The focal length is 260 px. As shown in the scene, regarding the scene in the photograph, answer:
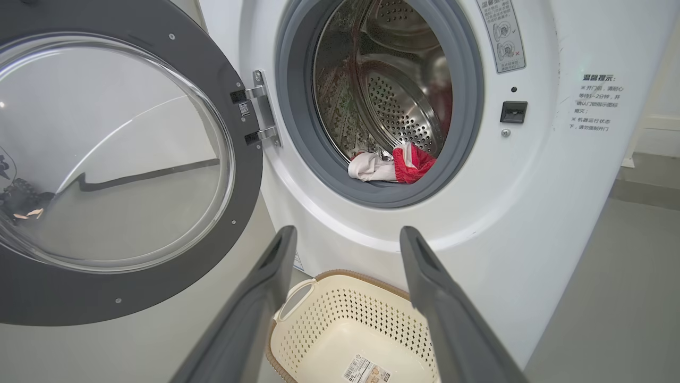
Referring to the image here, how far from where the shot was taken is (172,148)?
0.42m

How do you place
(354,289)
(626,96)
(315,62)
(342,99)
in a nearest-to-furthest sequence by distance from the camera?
(626,96) → (315,62) → (354,289) → (342,99)

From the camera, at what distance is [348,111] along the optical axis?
75.5cm

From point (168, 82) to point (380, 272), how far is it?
487mm

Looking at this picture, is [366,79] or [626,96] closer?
[626,96]

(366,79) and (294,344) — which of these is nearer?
(294,344)

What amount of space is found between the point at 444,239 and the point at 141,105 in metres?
0.50

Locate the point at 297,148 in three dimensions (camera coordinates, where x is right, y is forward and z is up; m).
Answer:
(-0.082, 0.514, 0.127)

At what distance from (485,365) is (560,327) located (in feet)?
2.27

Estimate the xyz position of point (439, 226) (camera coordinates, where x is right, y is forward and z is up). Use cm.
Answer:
(15.5, 40.1, -2.0)

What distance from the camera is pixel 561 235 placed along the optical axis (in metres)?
0.28

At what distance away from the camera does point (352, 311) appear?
614 millimetres

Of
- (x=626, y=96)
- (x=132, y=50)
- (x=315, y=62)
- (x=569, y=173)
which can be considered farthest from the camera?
(x=315, y=62)

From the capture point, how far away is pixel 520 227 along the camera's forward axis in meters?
0.31

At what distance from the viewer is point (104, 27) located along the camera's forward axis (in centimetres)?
31.8

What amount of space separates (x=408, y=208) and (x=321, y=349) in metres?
0.39

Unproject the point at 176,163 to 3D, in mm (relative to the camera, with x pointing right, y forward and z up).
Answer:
(-270, 431, 83)

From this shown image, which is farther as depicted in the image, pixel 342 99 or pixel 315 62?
pixel 342 99

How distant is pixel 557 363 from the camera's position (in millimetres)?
483

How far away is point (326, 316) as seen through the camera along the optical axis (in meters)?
0.61

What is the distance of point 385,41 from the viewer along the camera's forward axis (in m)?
0.66

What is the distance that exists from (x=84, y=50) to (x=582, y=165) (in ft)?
1.92

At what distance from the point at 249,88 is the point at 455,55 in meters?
0.37
